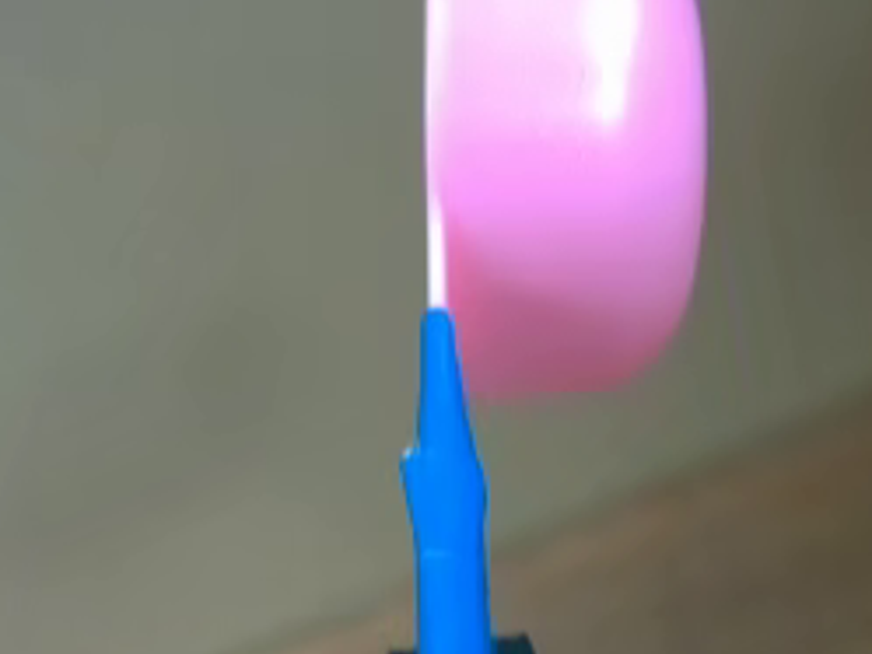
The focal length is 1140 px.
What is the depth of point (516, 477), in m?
0.587
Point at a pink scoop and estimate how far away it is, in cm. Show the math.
Position in the image: (565, 19)
Edges: (425, 131), (705, 131)
Apparent span = 705 - 425 = 280 px
Actual span ≈ 3.5 cm
Depth = focal length * actual span / apparent span = 1140 * 3.5 / 280 = 14.2 cm
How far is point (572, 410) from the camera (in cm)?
56.9
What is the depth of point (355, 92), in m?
0.426
